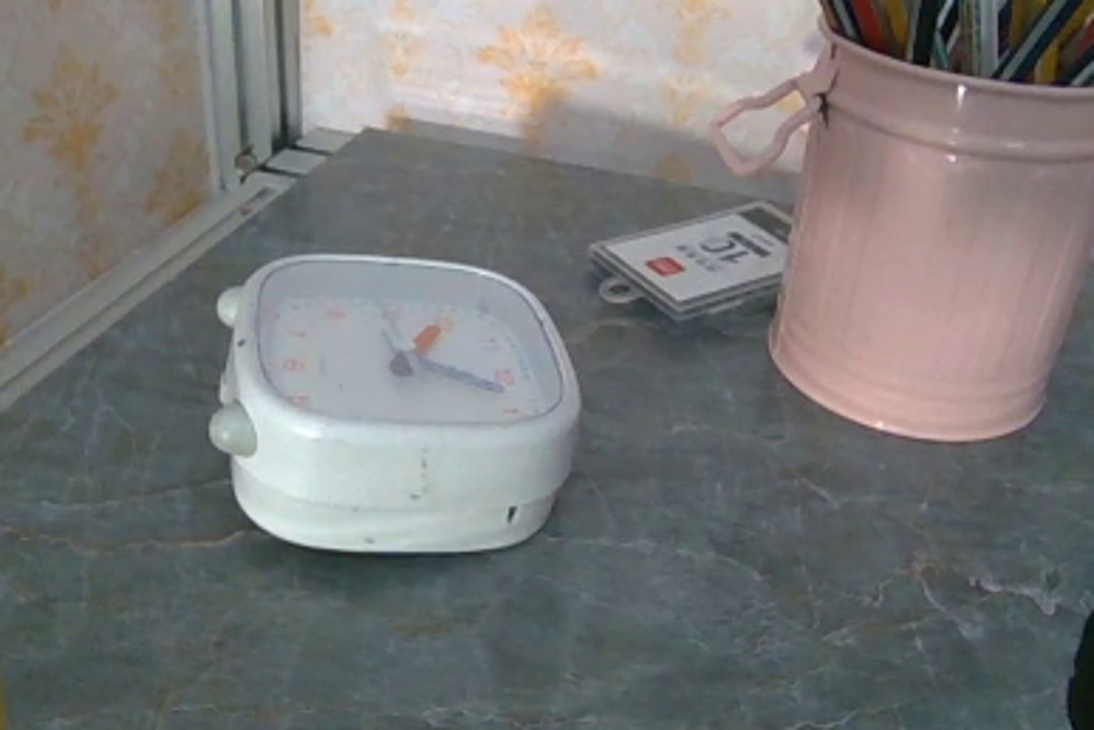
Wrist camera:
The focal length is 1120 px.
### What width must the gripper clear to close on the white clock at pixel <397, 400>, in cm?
9.0 cm

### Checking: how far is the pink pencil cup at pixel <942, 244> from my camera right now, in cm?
31.4 cm

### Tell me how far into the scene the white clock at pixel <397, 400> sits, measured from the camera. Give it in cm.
28.2 cm

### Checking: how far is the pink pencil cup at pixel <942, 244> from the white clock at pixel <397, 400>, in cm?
16.0 cm

